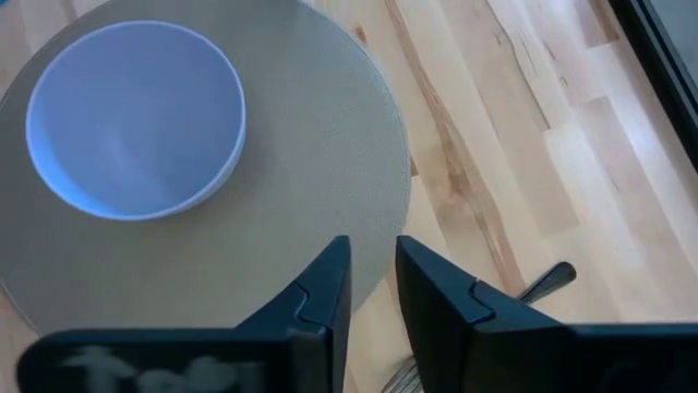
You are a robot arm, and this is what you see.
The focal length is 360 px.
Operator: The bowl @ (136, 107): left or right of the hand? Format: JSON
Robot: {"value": "left"}
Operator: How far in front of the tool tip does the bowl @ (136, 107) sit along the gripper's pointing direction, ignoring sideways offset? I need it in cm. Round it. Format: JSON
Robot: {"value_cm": 22}
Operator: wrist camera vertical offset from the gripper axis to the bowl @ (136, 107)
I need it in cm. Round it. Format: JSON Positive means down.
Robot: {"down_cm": -2}
